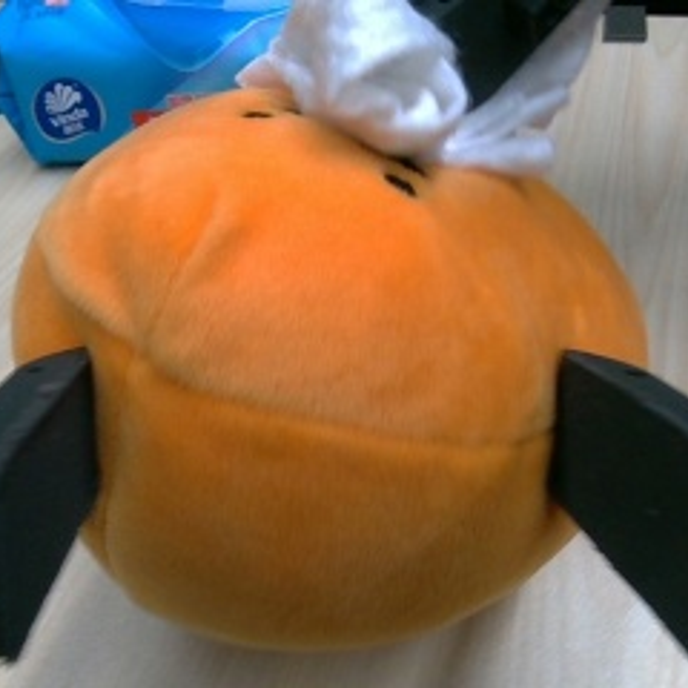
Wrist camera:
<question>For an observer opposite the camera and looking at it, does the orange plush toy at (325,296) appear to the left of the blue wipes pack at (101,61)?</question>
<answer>yes</answer>
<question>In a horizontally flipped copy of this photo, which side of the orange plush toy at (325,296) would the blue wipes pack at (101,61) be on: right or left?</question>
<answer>right</answer>
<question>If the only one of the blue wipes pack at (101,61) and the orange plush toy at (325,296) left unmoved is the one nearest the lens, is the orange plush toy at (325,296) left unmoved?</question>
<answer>yes</answer>
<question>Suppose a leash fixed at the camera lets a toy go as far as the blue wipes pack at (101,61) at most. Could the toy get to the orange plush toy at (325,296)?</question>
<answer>yes</answer>
